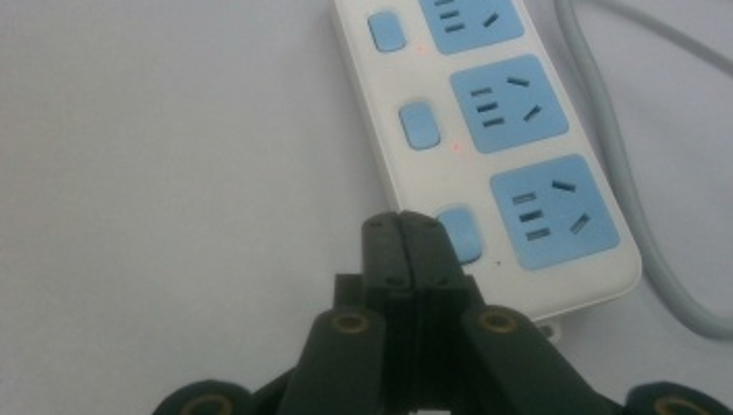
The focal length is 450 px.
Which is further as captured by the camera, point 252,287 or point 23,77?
point 23,77

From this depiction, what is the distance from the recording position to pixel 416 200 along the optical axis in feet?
0.50

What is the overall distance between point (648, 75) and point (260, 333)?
0.19 metres

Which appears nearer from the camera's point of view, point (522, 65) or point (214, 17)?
point (522, 65)

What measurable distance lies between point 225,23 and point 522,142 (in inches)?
5.69

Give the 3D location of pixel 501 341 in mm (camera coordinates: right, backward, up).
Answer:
(20, -66, -20)

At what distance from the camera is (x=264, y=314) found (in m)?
0.17

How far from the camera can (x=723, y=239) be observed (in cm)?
17.4

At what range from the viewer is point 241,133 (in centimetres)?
19.2

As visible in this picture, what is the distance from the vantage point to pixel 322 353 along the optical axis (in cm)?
6.3

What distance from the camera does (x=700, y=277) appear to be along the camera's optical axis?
0.556ft

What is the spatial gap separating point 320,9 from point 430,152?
10.1cm

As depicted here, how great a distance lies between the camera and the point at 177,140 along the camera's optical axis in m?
0.19

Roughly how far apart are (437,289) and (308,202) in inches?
4.39

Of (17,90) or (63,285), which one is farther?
(17,90)

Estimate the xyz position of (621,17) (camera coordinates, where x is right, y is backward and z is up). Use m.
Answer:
(0.115, -0.206, 0.085)

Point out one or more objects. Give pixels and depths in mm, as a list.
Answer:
- power strip (459,125): 159 mm

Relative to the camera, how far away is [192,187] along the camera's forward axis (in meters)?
0.18
